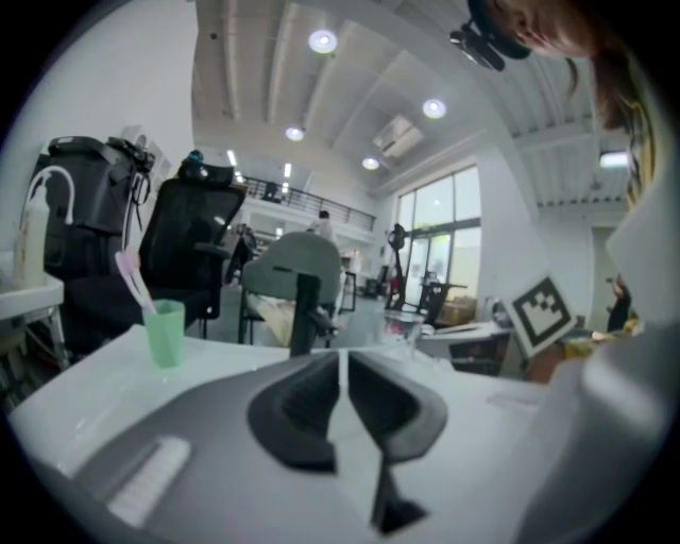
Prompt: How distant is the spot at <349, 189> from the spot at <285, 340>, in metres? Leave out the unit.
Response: 6.59

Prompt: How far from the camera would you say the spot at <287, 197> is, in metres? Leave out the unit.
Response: 5.25

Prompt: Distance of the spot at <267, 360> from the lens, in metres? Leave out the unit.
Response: 0.26

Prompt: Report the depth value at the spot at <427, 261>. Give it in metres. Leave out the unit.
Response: 4.59

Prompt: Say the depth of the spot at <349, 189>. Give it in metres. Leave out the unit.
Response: 6.10

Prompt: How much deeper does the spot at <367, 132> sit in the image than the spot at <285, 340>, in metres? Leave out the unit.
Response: 3.62

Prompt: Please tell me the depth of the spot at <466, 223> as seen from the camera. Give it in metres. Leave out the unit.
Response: 3.53

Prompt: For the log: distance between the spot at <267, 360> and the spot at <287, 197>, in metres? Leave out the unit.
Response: 6.01

